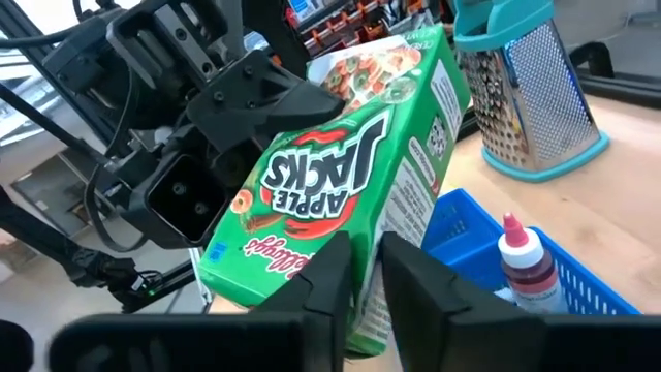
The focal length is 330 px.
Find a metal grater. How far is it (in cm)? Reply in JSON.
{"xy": [535, 122], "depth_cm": 39.3}
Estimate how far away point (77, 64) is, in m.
0.197
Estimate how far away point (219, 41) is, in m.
0.191
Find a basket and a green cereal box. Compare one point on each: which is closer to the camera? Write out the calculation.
Basket: pixel (460, 242), depth ≈ 40.1 cm
Green cereal box: pixel (347, 175), depth ≈ 12.4 cm
Depths: 12.4 < 40.1
Answer: green cereal box
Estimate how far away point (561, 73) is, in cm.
37.4
